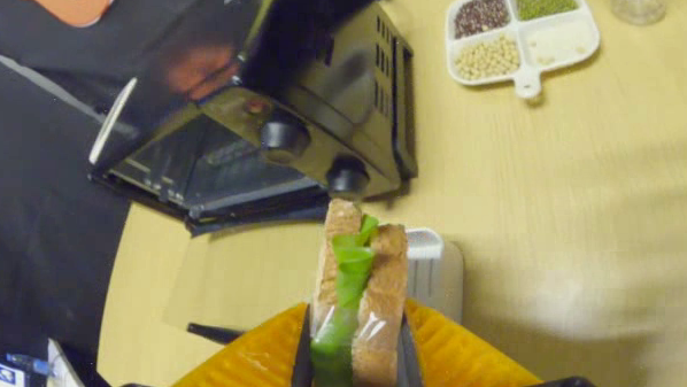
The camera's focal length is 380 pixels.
The oven @ (288,82) and the white tray @ (434,268): distance?
Answer: 17.0cm.
Quick check: how far is the surface at (311,239) from the surface at (368,351)?
Answer: 28.7cm.
Which of these is closer to the viewer: the surface at (311,239) or the oven @ (288,82)?
Answer: The oven @ (288,82).
Please compare the surface at (368,316) and the white tray @ (434,268) and say which is nearer to the camera.
Answer: The surface at (368,316).
distance camera the surface at (31,179)
Answer: 75.1cm.
Which lies at the greater depth: the surface at (101,296) or the surface at (368,351)?
Answer: The surface at (101,296).
how far away is the surface at (48,323) from the camera in this shot
Answer: 85.8cm.
depth from camera for the surface at (578,129)
Answer: 25.4cm.
